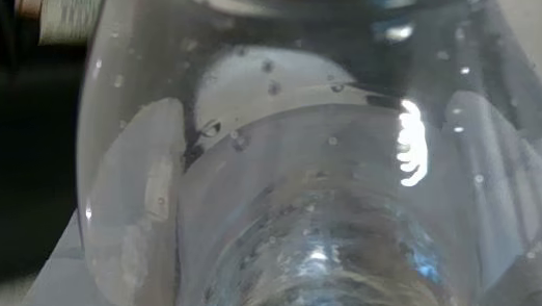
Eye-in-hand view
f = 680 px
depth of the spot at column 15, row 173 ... 341 mm
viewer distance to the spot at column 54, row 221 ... 344 mm
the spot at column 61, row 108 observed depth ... 306 mm
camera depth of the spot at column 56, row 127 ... 318 mm
